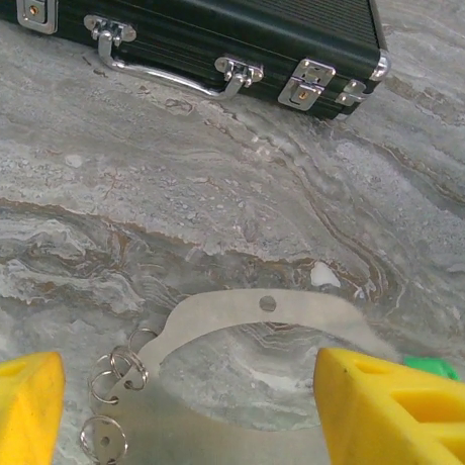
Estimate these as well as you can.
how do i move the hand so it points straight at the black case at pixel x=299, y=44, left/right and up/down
3.0 inches right, 2.6 inches up

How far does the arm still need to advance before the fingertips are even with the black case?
Around 8.9 inches

